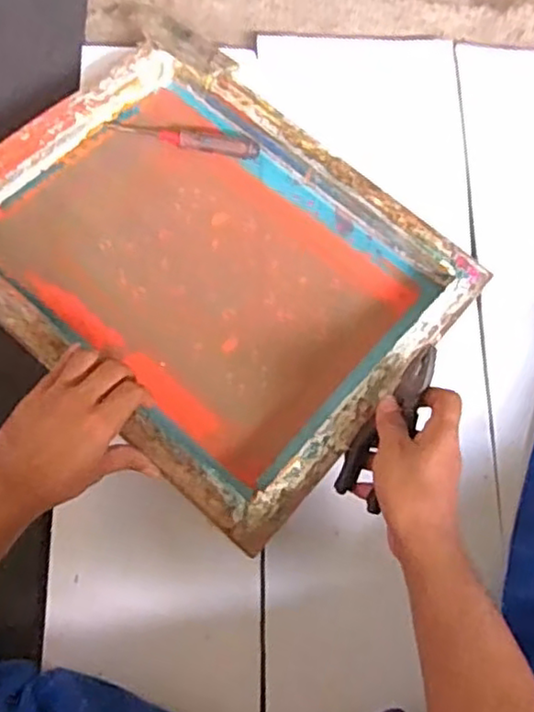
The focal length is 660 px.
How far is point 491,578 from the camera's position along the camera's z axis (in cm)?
60.0

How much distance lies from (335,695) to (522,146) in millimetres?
596

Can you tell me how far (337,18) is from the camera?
80.3 centimetres

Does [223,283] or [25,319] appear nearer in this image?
[25,319]

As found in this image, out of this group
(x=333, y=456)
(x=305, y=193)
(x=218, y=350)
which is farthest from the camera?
(x=305, y=193)

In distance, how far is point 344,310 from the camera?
0.676 metres

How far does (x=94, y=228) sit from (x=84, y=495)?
27.0 cm

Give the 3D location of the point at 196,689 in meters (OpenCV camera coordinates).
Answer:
(-0.062, 0.294, 0.591)

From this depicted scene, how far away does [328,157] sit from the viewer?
27.20 inches

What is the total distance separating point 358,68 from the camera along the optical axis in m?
0.770

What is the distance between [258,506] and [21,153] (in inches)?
16.79

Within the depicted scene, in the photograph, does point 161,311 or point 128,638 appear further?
point 161,311

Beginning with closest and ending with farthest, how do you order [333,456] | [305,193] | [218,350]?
[333,456] < [218,350] < [305,193]

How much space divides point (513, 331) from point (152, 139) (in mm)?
436

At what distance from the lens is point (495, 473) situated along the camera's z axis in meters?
0.634

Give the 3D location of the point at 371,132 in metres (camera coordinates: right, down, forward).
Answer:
(0.119, -0.256, 0.749)

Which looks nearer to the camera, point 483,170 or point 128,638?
point 128,638

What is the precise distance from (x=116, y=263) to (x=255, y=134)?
218 mm

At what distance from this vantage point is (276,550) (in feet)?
2.031

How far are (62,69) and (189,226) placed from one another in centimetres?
26.7

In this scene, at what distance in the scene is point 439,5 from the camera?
2.656 ft

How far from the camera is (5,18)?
0.777m

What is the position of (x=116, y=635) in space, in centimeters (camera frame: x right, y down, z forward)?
(-13.6, 25.2, 60.4)
